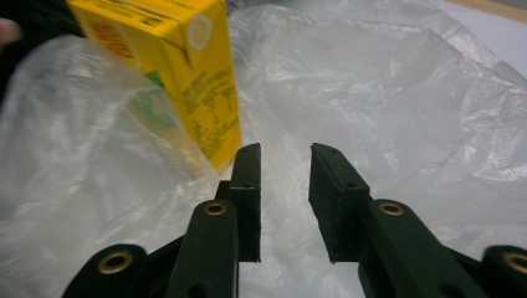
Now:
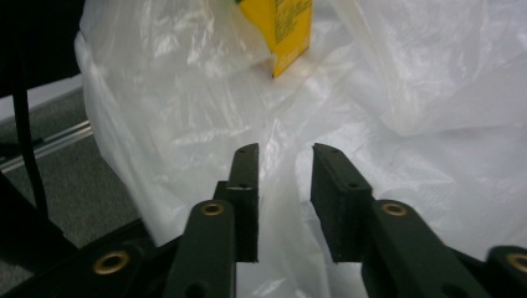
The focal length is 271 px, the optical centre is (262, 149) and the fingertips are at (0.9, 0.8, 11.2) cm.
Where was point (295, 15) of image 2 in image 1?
[222, 135]
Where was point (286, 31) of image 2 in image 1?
[214, 150]
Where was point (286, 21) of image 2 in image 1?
[213, 144]
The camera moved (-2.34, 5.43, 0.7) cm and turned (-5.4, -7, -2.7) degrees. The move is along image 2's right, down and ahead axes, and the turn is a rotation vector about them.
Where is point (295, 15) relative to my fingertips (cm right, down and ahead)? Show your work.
In image 1: (222, 135)
Lens distortion: small
Corrected for the turn = (222, 135) rotated by (5.4, 7, 2.7) degrees = (256, 108)
Disparity in y = 108 − 15 = 93 px
Pixels from centre = 108 − 149 = -41 px
Depth = (focal length × move down − pixels from centre × move ahead) ÷ disparity = (271 × 5.43 − (-41) × 0.7) ÷ 93 = (1471.53 − (-28.7)) ÷ 93 = 1500.23 ÷ 93 = 16.1 cm
Right of the camera = (x − centre x) × depth ÷ focal length = (295 − 262) × 16.1 ÷ 271 = 2.0 cm
Down from the camera = (y − centre y) × depth ÷ focal length = (15 − 149) × 16.1 ÷ 271 = -8.0 cm
From the fingertips = (right, down, depth) − fingertips = (2.0, -8.0, 16.1) − (0.9, 0.8, 11.2) = (1.1, -8.8, 4.9) cm
If I closed now, would that point be between the fingertips? no
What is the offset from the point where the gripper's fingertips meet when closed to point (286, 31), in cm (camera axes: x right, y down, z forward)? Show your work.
In image 1: (214, 150)
Lens distortion: small
Corrected for the turn = (214, 150) rotated by (5.4, 7, 2.7) degrees = (248, 123)
Disparity in y = 123 − 31 = 92 px
Pixels from centre = 123 − 149 = -26 px
Depth = (focal length × move down − pixels from centre × move ahead) ÷ disparity = (271 × 5.43 − (-26) × 0.7) ÷ 92 = (1471.53 − (-18.2)) ÷ 92 = 1489.73 ÷ 92 = 16.2 cm
Right of the camera = (x − centre x) × depth ÷ focal length = (286 − 262) × 16.2 ÷ 271 = 1.4 cm
Down from the camera = (y − centre y) × depth ÷ focal length = (31 − 149) × 16.2 ÷ 271 = -7.1 cm
From the fingertips = (right, down, depth) − fingertips = (1.4, -7.1, 16.2) − (0.9, 0.8, 11.2) = (0.5, -7.9, 5.0) cm
If I closed now, would that point be between the fingertips? no
